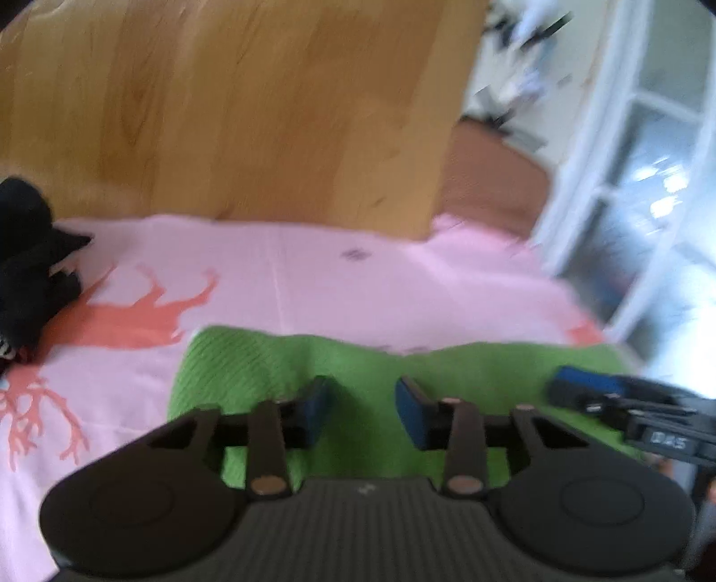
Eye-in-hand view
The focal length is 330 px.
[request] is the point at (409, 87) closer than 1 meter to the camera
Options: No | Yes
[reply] Yes
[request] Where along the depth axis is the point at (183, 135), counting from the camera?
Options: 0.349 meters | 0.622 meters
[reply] 0.349 meters
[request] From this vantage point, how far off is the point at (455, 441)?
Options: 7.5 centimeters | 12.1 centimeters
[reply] 7.5 centimeters
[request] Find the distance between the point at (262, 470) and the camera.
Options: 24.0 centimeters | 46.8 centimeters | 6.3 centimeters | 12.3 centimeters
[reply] 6.3 centimeters
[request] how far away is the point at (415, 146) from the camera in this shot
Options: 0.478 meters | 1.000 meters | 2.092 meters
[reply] 0.478 meters
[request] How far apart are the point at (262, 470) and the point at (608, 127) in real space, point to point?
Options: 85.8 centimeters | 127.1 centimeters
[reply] 85.8 centimeters
